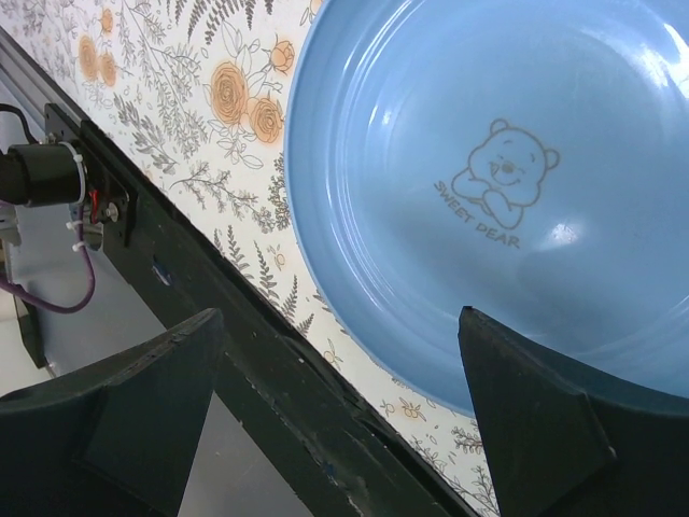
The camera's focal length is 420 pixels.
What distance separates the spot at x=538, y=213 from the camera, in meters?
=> 0.161 m.
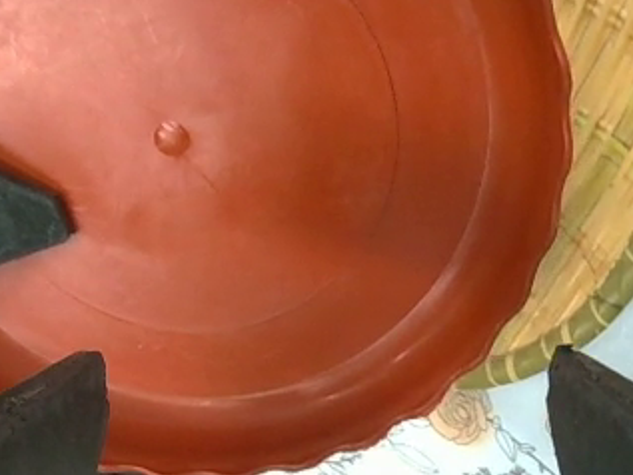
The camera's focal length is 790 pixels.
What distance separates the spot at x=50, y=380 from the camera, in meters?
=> 0.124 m.
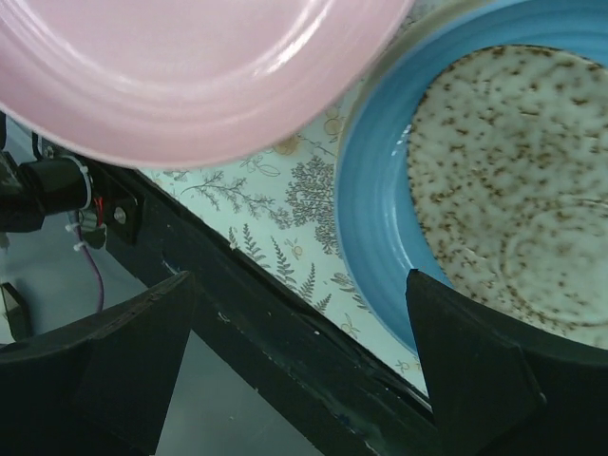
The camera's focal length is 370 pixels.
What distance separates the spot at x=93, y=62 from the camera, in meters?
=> 0.157 m.
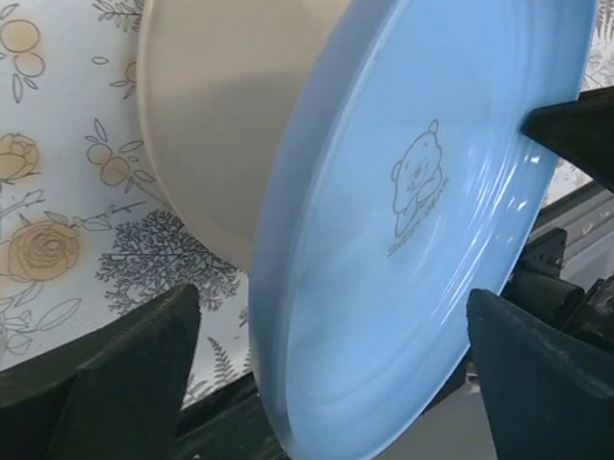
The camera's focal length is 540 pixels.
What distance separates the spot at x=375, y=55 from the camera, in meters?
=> 0.102 m.
